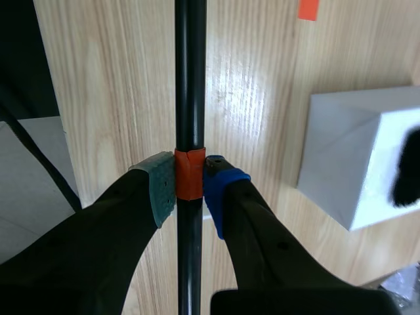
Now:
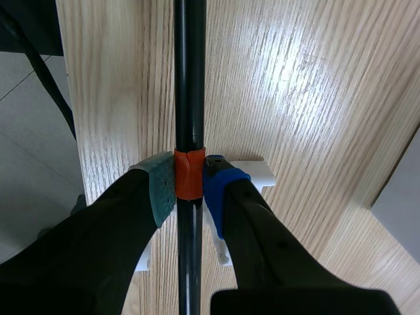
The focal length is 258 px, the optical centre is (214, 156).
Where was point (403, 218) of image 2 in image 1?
[314, 187]
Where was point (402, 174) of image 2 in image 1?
[307, 157]
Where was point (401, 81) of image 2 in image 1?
[285, 96]
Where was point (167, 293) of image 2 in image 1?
[159, 292]
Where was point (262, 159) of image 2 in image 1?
hidden
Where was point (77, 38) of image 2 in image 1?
[69, 106]
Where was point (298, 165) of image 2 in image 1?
[235, 164]
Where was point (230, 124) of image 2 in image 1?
hidden
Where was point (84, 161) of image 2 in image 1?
[80, 189]
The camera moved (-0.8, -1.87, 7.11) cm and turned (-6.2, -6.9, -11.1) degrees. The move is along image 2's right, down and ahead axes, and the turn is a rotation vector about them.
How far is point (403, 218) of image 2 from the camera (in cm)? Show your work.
Match in image 1: (314, 187)
Lens distortion: too large to triangulate
Depth by eye ≈ 18.5 cm
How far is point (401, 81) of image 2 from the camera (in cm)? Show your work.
Match in image 1: (285, 96)
Lens distortion: too large to triangulate
Depth by eye ≈ 15.8 cm
